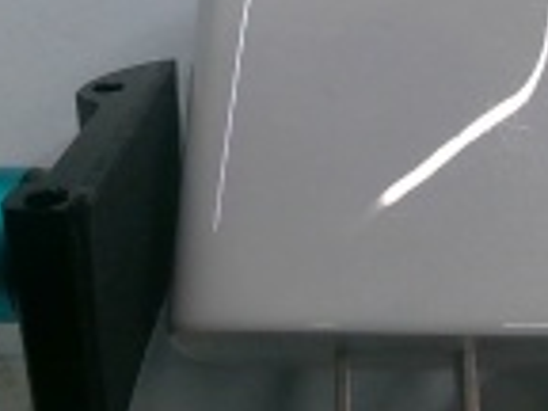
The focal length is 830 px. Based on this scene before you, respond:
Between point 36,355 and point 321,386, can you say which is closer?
point 36,355

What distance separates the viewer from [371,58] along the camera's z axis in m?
0.079

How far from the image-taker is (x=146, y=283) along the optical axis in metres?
0.081

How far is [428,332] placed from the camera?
0.072m

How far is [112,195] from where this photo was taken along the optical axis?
0.237 ft

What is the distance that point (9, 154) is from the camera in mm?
116

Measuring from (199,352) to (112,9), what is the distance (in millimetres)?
62

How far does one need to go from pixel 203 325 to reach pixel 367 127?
0.076ft

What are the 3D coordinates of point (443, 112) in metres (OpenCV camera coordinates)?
(0.016, -0.009, 0.077)

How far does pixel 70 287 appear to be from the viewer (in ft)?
0.224

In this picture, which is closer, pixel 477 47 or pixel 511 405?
pixel 477 47

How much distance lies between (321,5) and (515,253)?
31 millimetres

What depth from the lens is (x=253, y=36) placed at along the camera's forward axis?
8.1cm

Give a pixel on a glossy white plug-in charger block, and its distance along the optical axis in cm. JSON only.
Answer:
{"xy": [401, 146], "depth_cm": 7.6}

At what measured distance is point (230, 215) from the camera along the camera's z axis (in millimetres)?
76

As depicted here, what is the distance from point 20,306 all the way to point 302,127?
2.9 centimetres

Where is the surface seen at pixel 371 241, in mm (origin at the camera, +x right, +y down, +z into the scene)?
(9, 3, 74)

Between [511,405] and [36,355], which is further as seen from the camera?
[511,405]
